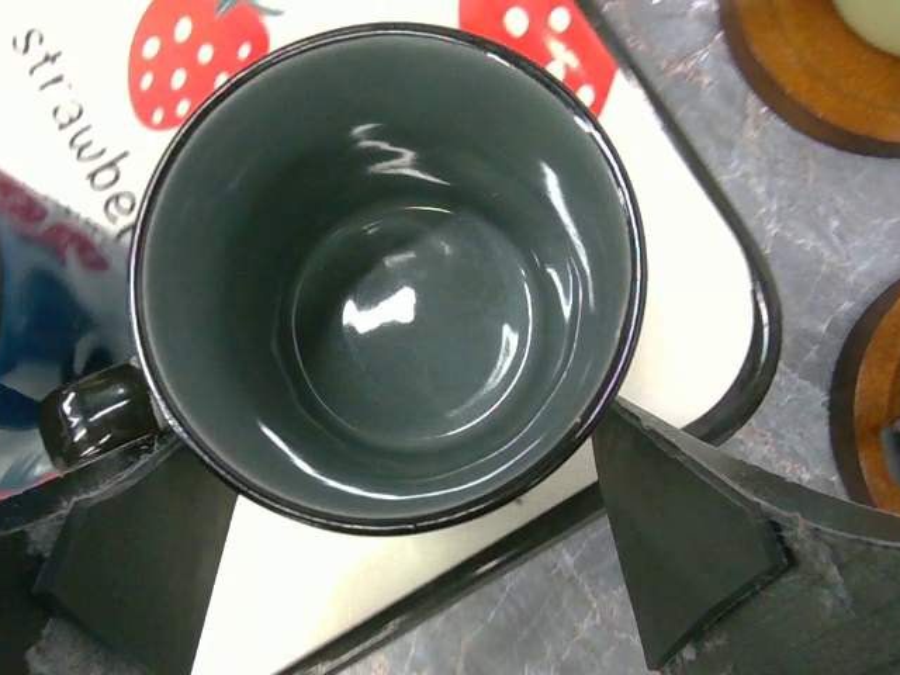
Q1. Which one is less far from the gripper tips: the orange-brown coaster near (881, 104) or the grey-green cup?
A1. the grey-green cup

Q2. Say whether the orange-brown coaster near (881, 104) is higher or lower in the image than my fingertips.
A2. higher

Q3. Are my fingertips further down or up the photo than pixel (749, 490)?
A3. up

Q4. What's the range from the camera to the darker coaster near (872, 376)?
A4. approximately 6.9 inches

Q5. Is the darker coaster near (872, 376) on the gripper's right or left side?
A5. right

